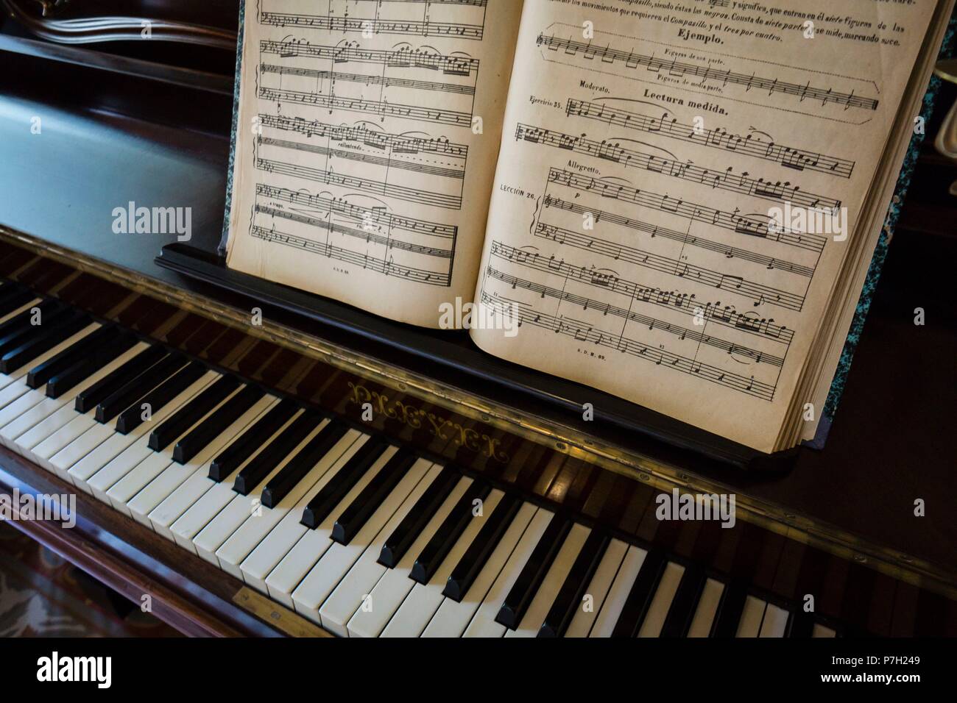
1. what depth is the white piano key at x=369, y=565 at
Approximately 52.0 centimetres
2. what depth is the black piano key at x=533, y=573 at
Approximately 50.3 centimetres
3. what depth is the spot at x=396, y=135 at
Approximately 48.2 centimetres
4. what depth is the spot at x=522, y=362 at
Approximately 48.4 centimetres
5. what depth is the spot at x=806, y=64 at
Approximately 38.2 centimetres
